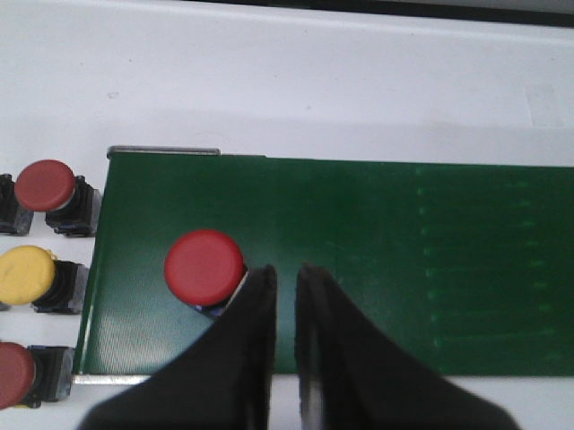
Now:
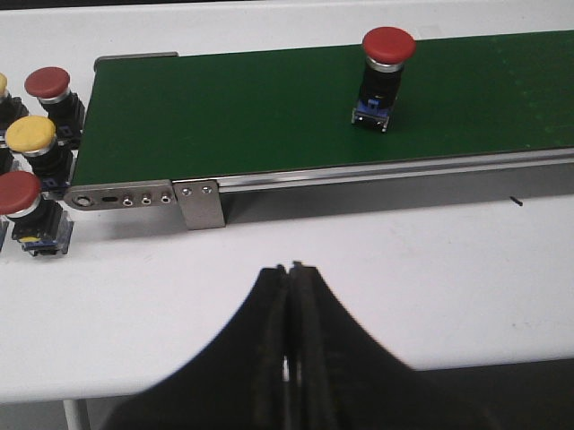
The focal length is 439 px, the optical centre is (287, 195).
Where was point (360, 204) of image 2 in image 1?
hidden
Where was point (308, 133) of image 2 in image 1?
[379, 318]
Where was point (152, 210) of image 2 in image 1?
hidden
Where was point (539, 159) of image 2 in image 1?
out of view
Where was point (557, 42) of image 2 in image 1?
out of view
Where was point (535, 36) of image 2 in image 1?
out of view
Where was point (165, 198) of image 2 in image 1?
hidden
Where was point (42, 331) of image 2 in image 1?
out of view
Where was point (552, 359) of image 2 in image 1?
out of view
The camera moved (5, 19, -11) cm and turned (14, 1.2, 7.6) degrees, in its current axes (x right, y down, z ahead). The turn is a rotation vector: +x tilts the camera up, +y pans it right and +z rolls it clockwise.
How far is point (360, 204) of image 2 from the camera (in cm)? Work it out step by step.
Same point in image 1: hidden, so can't triangulate
Depth by eye ≈ 41.3 cm
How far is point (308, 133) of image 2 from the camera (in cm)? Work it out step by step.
Same point in image 1: (379, 318)
Lens distortion: small
With the camera's turn undone = (379, 318) rotated by (-14, -1.2, -7.6) degrees = (403, 429)
Shift in y = 429 - 133 = 296 px
Pixels from centre = 429 - 195 = 234 px
Depth = (focal length × move down - pixels from centre × move ahead) / shift = (439 × 19 - 234 × (-11)) / 296 = (8341 - (-2574)) / 296 = 10915 / 296 = 36.9 cm
